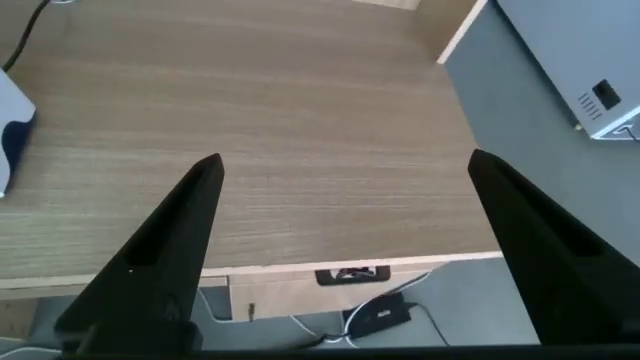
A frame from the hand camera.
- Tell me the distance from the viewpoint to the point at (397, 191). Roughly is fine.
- The point at (397, 191) sits about 42 centimetres away.
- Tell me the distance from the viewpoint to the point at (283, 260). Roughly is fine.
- The point at (283, 260) sits about 35 centimetres away.
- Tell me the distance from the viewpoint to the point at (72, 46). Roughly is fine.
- The point at (72, 46) sits about 41 centimetres away.
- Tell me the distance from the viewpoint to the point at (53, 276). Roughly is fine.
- The point at (53, 276) sits about 29 centimetres away.
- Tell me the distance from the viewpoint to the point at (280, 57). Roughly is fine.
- The point at (280, 57) sits about 50 centimetres away.
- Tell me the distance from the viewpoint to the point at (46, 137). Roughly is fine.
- The point at (46, 137) sits about 35 centimetres away.
